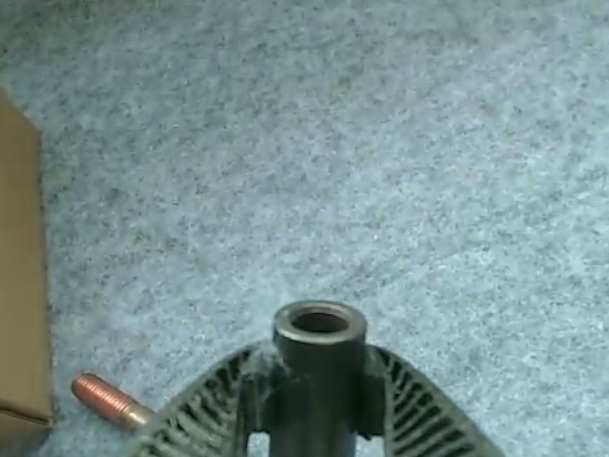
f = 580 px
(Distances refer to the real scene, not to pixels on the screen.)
Prompt: Measure the straight-line distance from the point at (84,16) to the point at (142,193).
Response: ~131 millimetres

Prompt: Measure the straight-line distance from the point at (439,89) to the point at (108,128).
Response: ~154 millimetres

Prompt: Measure the straight-line distance from the point at (310,233) to the point at (307,83).
Response: ~78 millimetres

Prompt: distance camera the point at (310,233)
Response: ~229 millimetres

Prompt: In terms of distance to the camera, which is greater: the point at (439,89) or the point at (84,16)?
Response: the point at (84,16)

Prompt: Estimate the camera's range to the point at (307,83).
Response: ~268 millimetres

Prompt: Depth to the point at (108,128), please.
Response: ~284 millimetres

Prompt: Which object, the point at (142,193) or the point at (45,17), has more distance to the camera?
Response: the point at (45,17)

